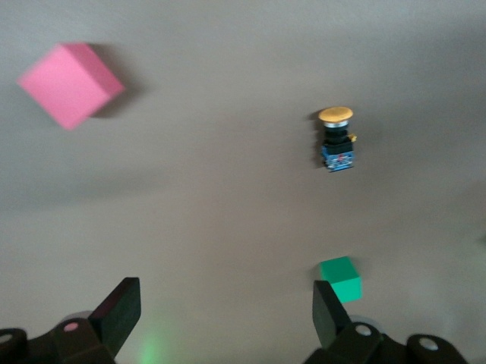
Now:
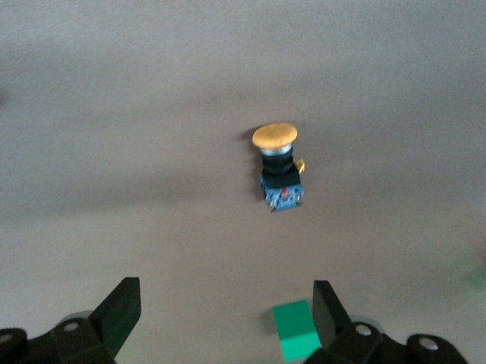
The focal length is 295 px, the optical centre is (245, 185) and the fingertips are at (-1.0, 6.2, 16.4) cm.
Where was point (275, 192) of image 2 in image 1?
[334, 157]
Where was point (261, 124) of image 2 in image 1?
[325, 108]
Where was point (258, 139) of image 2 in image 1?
[323, 115]
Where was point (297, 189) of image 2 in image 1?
[350, 155]
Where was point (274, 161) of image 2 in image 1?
[334, 132]
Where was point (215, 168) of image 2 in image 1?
[288, 141]
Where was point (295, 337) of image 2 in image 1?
[344, 280]
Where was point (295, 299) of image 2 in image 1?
[341, 254]
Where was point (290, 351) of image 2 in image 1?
[342, 292]
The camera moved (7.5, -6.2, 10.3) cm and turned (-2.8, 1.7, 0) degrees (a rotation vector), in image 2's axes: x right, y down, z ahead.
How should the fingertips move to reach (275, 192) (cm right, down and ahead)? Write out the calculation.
In image 1: (334, 157)
Lens distortion: small
Corrected for the turn = (334, 157) rotated by (2.8, -1.7, 0) degrees = (325, 143)
Parallax in x = 325 - 275 = 50 px
Pixels from centre = 325 - 245 = 80 px
Depth = (focal length * move right - pixels from centre * move ahead) / parallax = (295 * 7.5 - 80 * 10.3) / 50 = (2212.5 - 824) / 50 = 1388.5 / 50 = 27.8 cm
Right of the camera = (x - centre x) * depth / focal length = (275 - 245) * 27.8 / 295 = 2.8 cm
Down from the camera = (y - centre y) * depth / focal length = (192 - 185) * 27.8 / 295 = 0.7 cm
Offset = (right, down, depth) - fingertips = (2.8, 0.7, 27.8) - (-1.0, 6.2, 16.4) = (3.8, -5.5, 11.4) cm
Between the fingers? no
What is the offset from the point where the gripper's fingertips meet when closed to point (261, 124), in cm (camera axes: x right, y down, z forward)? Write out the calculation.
In image 1: (325, 108)
Lens distortion: small
Corrected for the turn = (325, 108) rotated by (2.8, -1.7, 0) degrees = (317, 93)
Parallax in x = 317 - 261 = 56 px
Pixels from centre = 317 - 245 = 72 px
Depth = (focal length * move right - pixels from centre * move ahead) / parallax = (295 * 7.5 - 72 * 10.3) / 56 = (2212.5 - 741.6) / 56 = 1470.9 / 56 = 26.3 cm
Right of the camera = (x - centre x) * depth / focal length = (261 - 245) * 26.3 / 295 = 1.4 cm
Down from the camera = (y - centre y) * depth / focal length = (124 - 185) * 26.3 / 295 = -5.4 cm
Offset = (right, down, depth) - fingertips = (1.4, -5.4, 26.3) - (-1.0, 6.2, 16.4) = (2.4, -11.6, 9.9) cm
Between the fingers? no
